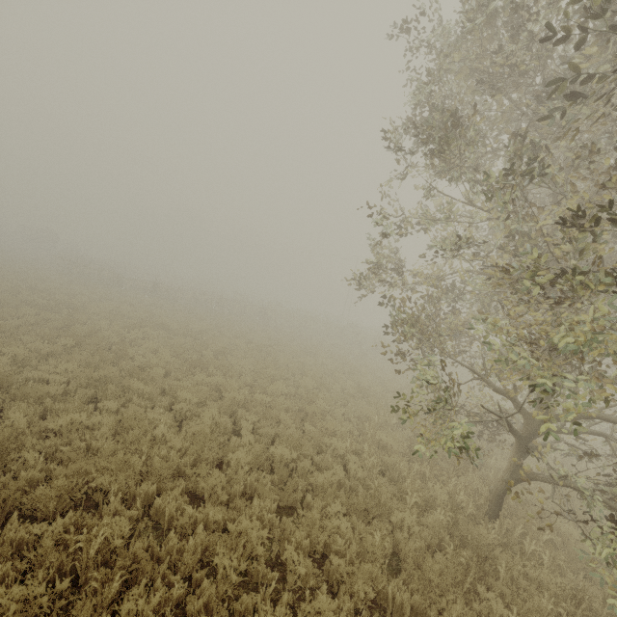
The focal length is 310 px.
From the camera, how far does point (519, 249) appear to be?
5.71 metres

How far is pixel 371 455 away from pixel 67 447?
659 centimetres

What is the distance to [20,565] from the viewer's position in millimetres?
3652

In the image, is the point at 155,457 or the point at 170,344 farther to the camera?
the point at 170,344

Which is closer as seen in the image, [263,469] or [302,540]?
[302,540]

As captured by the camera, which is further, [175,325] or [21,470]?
[175,325]

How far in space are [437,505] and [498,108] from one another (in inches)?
336

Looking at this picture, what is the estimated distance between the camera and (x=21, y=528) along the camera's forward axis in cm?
415

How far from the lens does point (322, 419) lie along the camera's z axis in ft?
34.7

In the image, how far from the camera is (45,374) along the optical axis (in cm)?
849

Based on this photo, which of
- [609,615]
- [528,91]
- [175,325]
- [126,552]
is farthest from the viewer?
[175,325]

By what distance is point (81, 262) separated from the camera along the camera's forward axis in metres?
32.1

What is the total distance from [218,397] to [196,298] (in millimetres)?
21563

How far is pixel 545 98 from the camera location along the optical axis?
5.37 metres

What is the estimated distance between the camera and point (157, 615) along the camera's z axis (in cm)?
351

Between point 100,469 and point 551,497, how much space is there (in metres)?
7.88

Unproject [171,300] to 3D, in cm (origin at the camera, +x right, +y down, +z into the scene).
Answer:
(-1264, -75, 2839)

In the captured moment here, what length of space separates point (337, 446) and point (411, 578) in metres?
3.37

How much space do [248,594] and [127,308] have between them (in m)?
18.3

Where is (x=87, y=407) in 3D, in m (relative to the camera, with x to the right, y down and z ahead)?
(-5.42, 2.42, 7.55)

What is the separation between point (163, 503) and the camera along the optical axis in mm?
5180

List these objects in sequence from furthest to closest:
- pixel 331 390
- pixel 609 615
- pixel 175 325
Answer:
pixel 175 325
pixel 331 390
pixel 609 615

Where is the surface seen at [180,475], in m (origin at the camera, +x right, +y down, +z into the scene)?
(-2.62, 3.43, 6.33)
